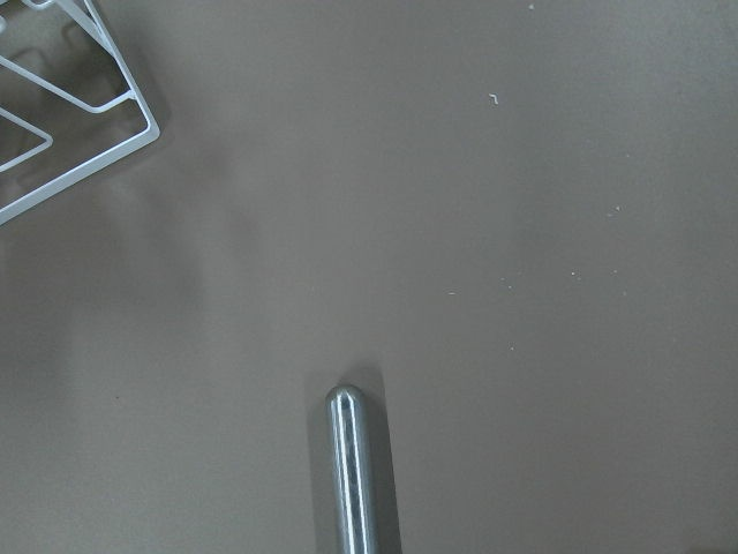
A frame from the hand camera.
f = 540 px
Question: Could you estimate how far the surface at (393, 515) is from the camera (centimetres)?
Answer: It's roughly 31.9 cm from the lens.

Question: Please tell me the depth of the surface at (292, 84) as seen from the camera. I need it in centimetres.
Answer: Maybe 33.6 cm.

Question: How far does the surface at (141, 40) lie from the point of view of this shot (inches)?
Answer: About 13.4 in from the camera.

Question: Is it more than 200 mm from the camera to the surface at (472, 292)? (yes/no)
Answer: Yes.

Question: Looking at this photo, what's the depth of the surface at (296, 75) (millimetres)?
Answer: Its depth is about 336 mm.

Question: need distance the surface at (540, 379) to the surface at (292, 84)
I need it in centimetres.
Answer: It comes to 23.7 cm.

